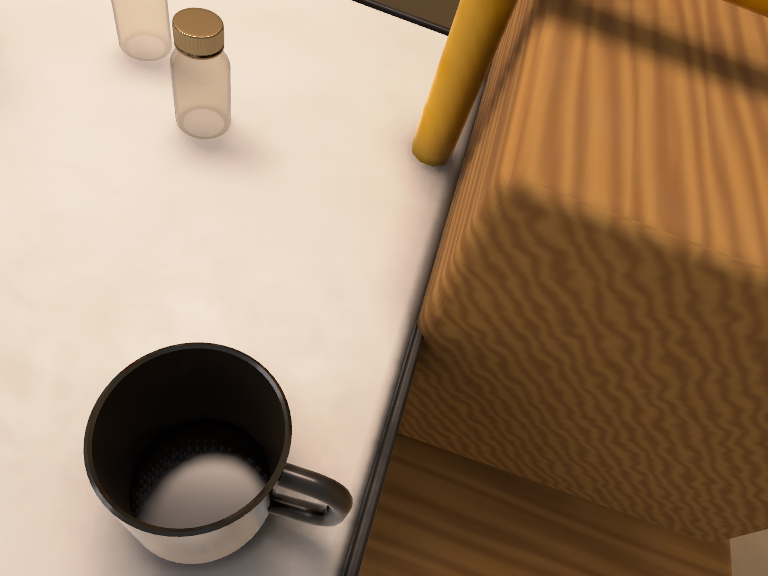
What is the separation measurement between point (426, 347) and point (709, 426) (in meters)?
0.20

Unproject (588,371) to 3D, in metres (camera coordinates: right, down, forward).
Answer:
(0.135, 0.055, 0.388)

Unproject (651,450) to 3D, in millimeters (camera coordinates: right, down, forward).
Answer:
(204, 124, 450)

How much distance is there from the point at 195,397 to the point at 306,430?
74mm

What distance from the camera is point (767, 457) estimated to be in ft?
1.35

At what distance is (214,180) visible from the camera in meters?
0.44

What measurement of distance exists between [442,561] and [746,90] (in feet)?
1.52

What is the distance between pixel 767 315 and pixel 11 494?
402 mm

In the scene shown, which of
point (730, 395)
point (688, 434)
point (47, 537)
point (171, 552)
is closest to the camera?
point (171, 552)

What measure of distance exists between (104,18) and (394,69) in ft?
0.85

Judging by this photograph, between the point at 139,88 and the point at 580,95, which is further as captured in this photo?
the point at 139,88

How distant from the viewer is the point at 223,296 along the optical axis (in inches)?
15.52

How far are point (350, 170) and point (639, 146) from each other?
233mm

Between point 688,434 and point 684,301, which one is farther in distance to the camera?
point 688,434

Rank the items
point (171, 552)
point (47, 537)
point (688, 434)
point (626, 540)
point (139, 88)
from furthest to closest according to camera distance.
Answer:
point (626, 540) → point (139, 88) → point (688, 434) → point (47, 537) → point (171, 552)

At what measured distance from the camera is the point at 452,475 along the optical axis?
610mm

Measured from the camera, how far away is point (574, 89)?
32.8cm

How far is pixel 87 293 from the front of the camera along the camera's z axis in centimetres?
37.5

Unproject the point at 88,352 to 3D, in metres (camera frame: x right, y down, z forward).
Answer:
(-0.178, 0.039, 0.355)

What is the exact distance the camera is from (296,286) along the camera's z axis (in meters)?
0.41

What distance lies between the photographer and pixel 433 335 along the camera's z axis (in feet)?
1.33

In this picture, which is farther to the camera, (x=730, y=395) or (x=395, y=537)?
(x=395, y=537)

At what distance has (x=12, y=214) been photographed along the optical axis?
39.3 centimetres
